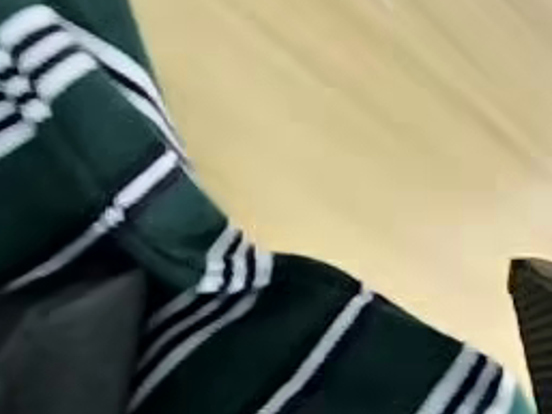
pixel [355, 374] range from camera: 103mm
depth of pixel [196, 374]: 98mm
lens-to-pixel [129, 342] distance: 96mm
